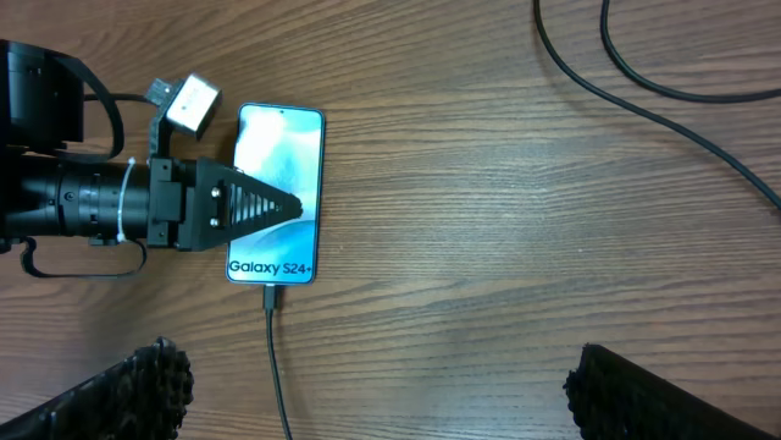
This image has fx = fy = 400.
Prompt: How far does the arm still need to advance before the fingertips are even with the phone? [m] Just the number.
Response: 0.294

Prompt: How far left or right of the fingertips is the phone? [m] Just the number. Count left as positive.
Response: +0.101

